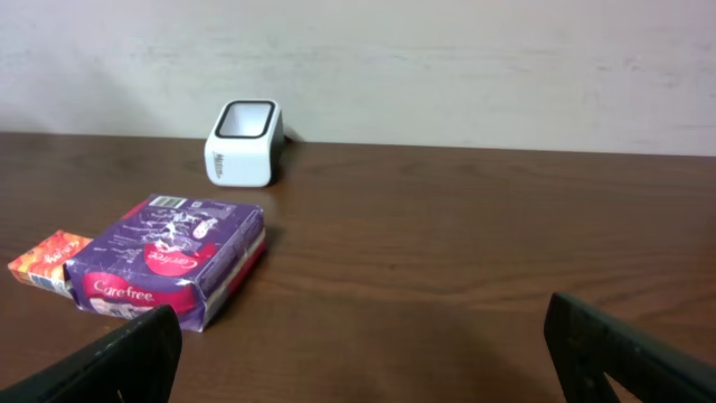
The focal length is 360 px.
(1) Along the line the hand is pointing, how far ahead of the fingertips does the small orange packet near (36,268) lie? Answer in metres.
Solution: 0.185 m.
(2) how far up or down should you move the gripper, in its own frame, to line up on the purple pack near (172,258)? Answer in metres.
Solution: 0.086 m down.
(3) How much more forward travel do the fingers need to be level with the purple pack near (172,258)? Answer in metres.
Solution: 0.164 m.
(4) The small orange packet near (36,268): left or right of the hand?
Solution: Left.
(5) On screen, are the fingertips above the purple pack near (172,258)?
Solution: No.
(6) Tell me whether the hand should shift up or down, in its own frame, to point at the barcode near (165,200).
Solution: Down.
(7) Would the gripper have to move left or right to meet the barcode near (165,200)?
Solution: Left.
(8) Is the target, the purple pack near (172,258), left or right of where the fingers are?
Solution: Left.
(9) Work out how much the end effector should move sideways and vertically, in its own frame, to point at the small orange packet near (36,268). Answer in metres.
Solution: 0.277 m to the left; 0.112 m down.
